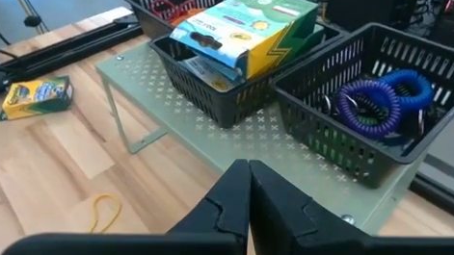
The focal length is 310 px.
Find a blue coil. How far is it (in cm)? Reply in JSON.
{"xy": [402, 77], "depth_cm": 27.5}
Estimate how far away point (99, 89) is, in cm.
58.4
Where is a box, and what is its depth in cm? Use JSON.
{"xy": [250, 33], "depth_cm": 24.2}
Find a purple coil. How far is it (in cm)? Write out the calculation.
Position in the image: (370, 88)
Edges: (342, 117), (398, 101)
Size in the image = sqrt((398 - 342)^2 + (117 - 101)^2) = 58 px
Physical size ≈ 4.4 cm
Distance = focal length * physical size / size in the image = 310 * 4.4 / 58 = 23.5 cm
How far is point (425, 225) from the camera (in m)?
0.368
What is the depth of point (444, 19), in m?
2.069
